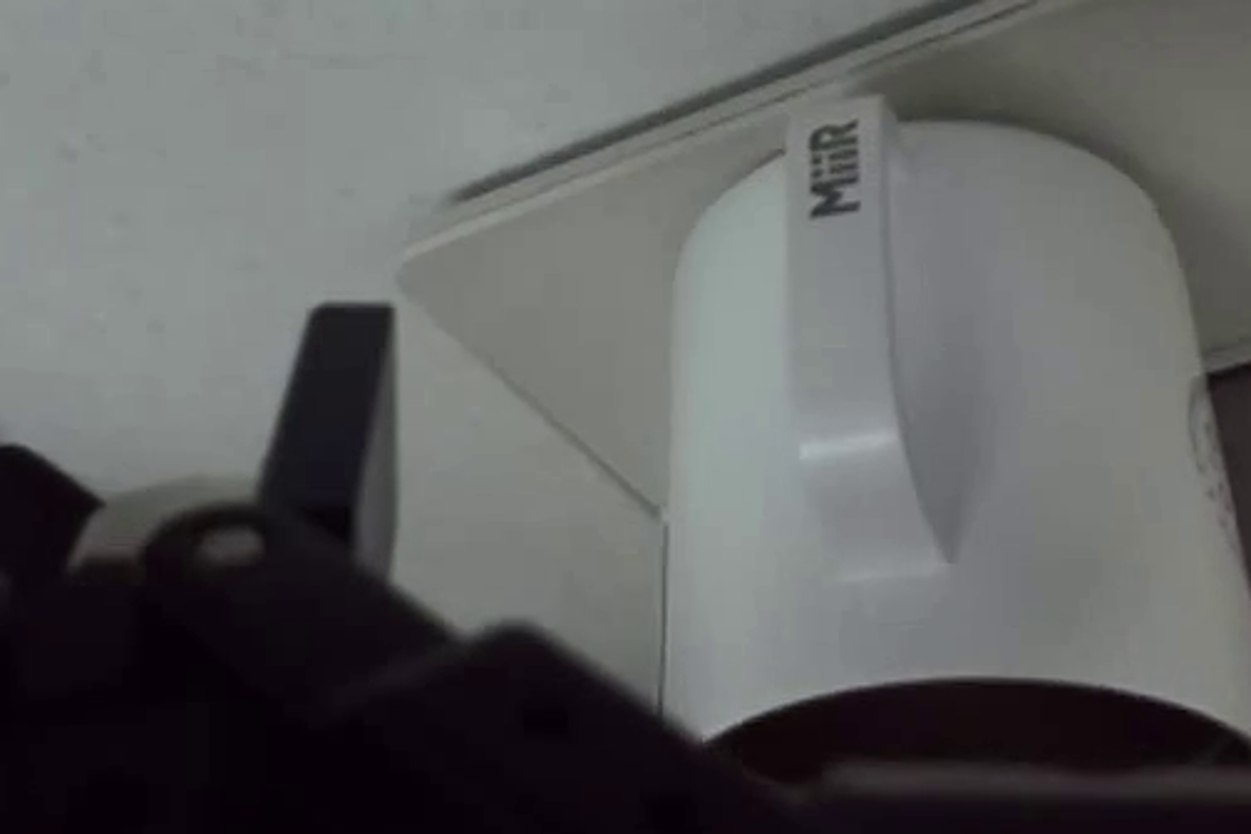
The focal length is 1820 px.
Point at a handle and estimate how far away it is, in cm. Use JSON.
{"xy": [869, 500], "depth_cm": 22.3}
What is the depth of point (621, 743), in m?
0.09
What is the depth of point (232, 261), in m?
0.36
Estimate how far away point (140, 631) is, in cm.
11.2
